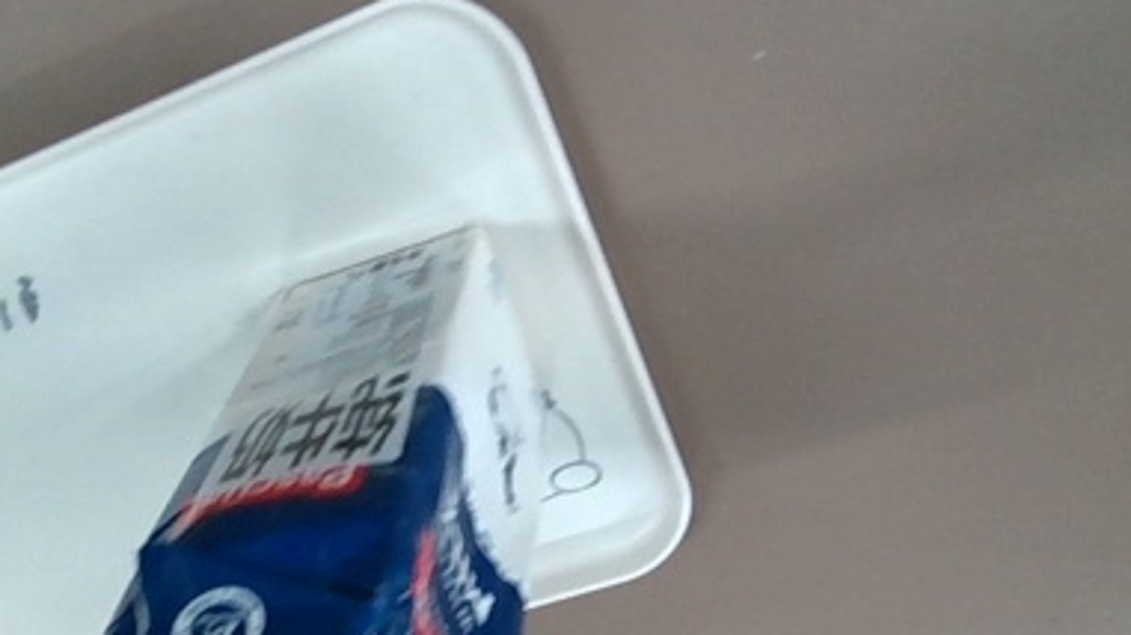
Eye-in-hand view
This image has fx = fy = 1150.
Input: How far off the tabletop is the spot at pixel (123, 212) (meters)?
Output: 0.000
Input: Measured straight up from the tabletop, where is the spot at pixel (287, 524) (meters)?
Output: 0.162
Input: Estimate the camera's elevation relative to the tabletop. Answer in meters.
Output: 0.358
